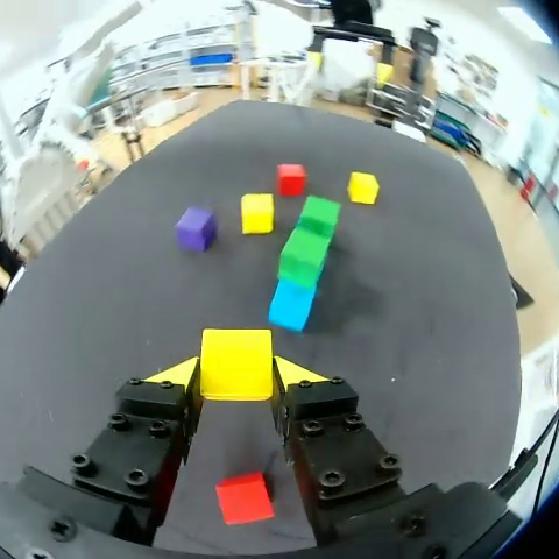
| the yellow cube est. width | 31 millimeters |
